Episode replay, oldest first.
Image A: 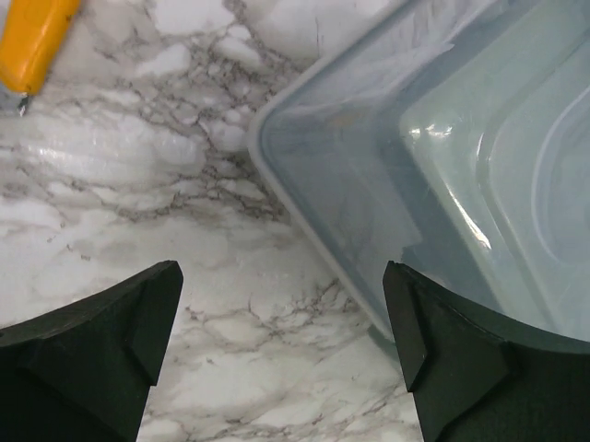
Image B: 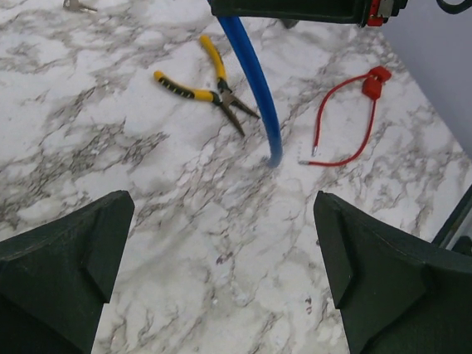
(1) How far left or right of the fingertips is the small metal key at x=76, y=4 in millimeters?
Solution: left 205 mm
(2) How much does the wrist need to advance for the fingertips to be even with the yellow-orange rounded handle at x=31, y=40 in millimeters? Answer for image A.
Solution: 147 mm
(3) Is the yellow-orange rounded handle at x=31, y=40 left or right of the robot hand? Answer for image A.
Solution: left
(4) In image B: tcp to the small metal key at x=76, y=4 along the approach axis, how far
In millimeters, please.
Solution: 351 mm
